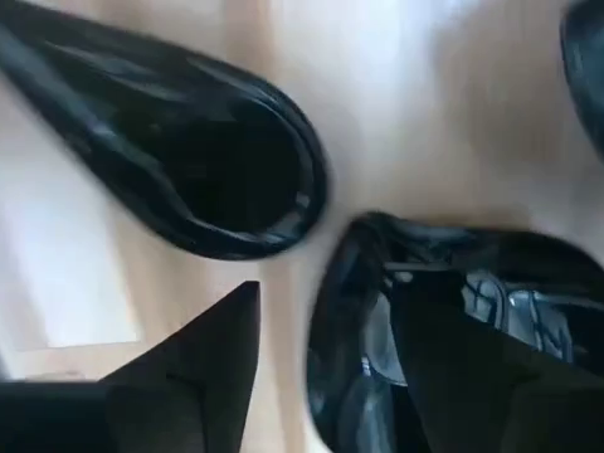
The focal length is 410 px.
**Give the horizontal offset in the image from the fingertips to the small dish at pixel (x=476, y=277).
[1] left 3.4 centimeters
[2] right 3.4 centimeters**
[2] right 3.4 centimeters

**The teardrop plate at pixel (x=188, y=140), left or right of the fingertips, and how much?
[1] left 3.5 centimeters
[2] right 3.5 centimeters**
[1] left 3.5 centimeters

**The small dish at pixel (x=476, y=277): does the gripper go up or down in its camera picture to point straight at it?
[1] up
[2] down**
[1] up

